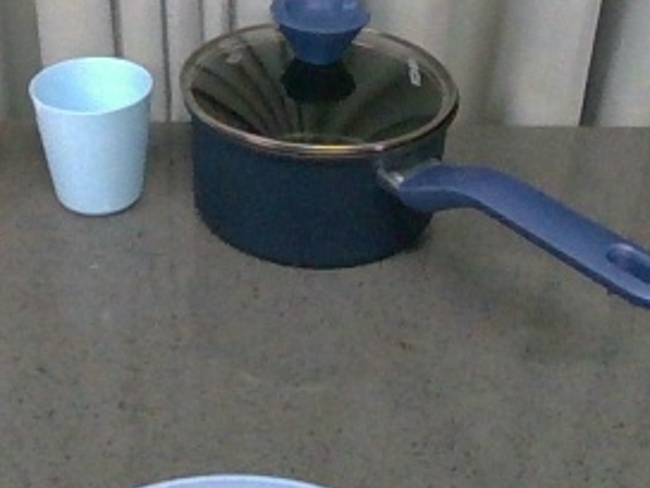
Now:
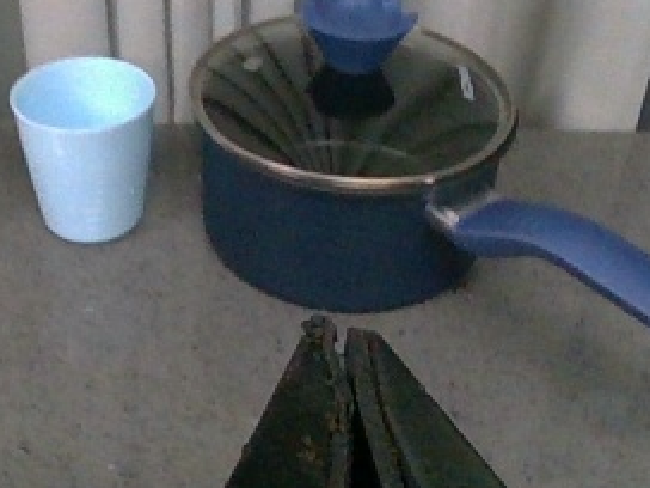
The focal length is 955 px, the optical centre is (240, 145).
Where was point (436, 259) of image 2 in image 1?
[389, 220]
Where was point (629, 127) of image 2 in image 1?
[573, 123]
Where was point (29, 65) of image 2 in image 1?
[45, 64]
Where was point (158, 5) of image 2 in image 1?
[156, 15]
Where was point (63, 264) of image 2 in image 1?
[73, 232]
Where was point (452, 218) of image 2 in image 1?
[398, 180]
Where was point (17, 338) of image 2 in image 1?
[35, 287]
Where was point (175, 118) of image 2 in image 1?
[172, 115]
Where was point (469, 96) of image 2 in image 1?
[417, 83]
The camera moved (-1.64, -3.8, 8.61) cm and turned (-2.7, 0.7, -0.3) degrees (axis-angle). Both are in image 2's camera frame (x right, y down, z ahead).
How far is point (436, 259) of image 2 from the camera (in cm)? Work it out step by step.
Same point in image 1: (389, 220)
Lens distortion: small
Corrected for the turn = (389, 220) rotated by (2.7, -0.7, 0.3) degrees = (376, 176)
Parallax in y = 176 − 259 = -83 px
Pixels from centre = 176 − 145 = 31 px
Depth = (focal length × move down − pixels from centre × move ahead) / parallax = (955 × (-3.8) − 31 × 8.61) / (-83) = (-3629 − 266.91) / (-83) = -3895.91 / (-83) = 46.9 cm
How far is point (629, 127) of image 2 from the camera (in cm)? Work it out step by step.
Same point in image 1: (573, 123)
Lens distortion: small
Corrected for the turn = (573, 123) rotated by (2.7, -0.7, 0.3) degrees = (561, 80)
Parallax in x = 561 − 629 = -68 px
Pixels from centre = 561 − 240 = 321 px
Depth = (focal length × move right − pixels from centre × move ahead) / parallax = (955 × (-1.64) − 321 × 8.61) / (-68) = (-1566.2 − 2763.81) / (-68) = -4330.01 / (-68) = 63.7 cm
